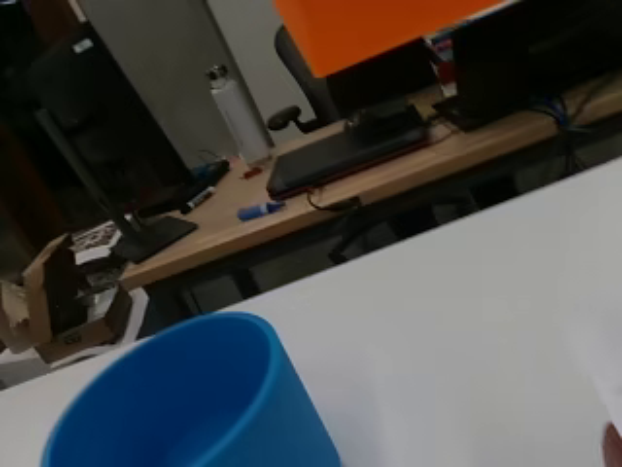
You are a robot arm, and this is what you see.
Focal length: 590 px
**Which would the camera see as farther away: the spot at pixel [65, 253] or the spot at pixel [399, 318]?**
spot at pixel [65, 253]

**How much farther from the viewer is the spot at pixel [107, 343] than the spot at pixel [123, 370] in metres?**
1.07

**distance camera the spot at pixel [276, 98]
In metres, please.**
3.23

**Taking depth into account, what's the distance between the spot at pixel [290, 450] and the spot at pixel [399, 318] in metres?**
0.20

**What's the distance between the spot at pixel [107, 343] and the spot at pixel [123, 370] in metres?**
1.15

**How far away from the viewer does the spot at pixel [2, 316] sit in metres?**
1.57

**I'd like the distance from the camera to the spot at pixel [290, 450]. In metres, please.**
0.35

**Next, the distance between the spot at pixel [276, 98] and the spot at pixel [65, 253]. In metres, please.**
1.92

